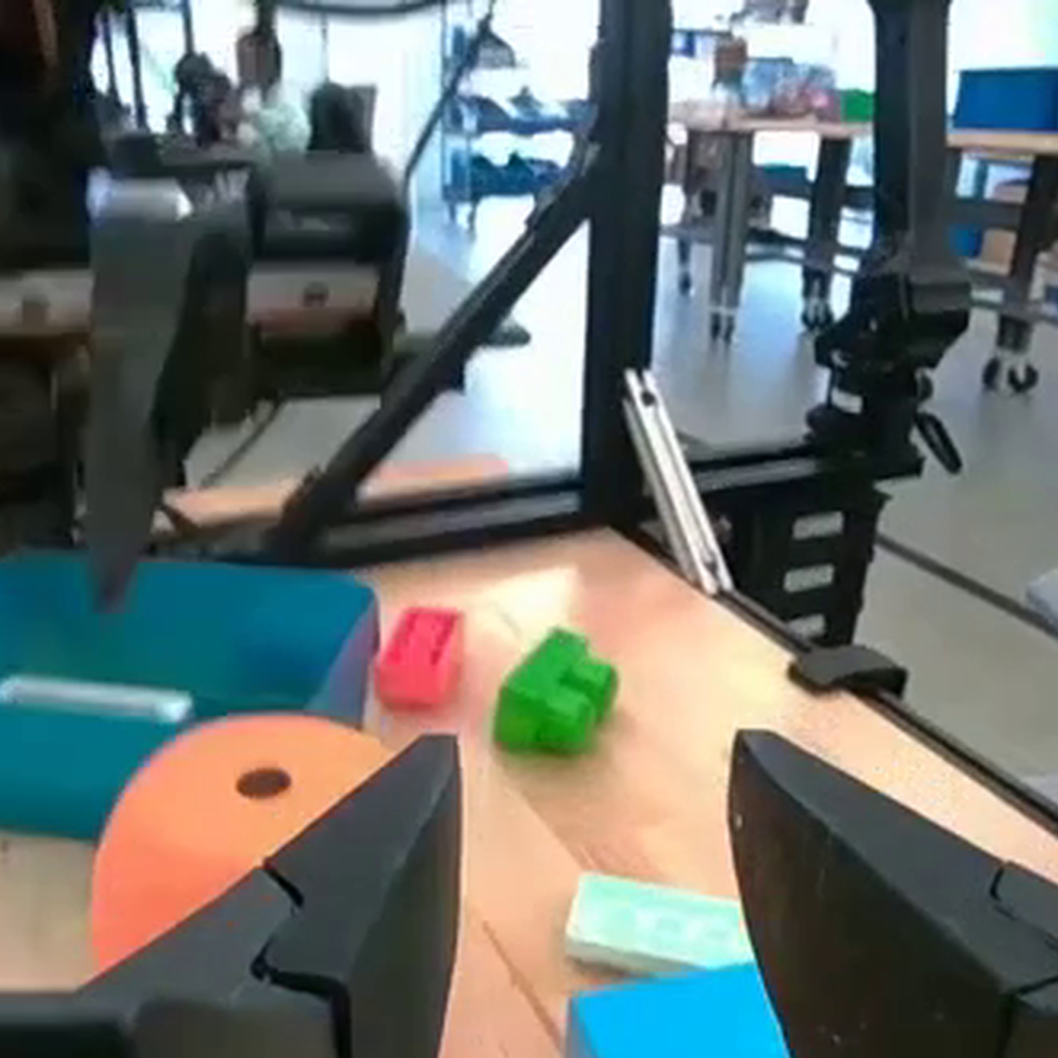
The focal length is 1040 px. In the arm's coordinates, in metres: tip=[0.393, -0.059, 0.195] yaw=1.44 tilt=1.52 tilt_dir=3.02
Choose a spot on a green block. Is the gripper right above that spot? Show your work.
Green block: at (557, 698)
Spot straight below the gripper: below the picture
Error right in the picture ~ 0.015 m
Error up in the picture ~ 0.306 m
Picture right, in the arm's axes = (cos(yaw), sin(yaw)) = (cos(1.44), sin(1.44)) = (0.130, 0.991)
Picture up, in the arm's axes = (-sin(yaw), cos(yaw)) = (-0.991, 0.130)
Move = error right * picture right + error up * picture up = 0.015 * (0.130, 0.991) + 0.306 * (-0.991, 0.130) = (-0.301, 0.055) m
Target = tip + move = (0.393, -0.059) + (-0.301, 0.055) = (0.092, -0.004) m
Distance to move = sqrt((-0.301)**2 + 0.055**2) = 0.306 m
Lined up (within 0.02 m)? 0.306 >= 0.02, so no
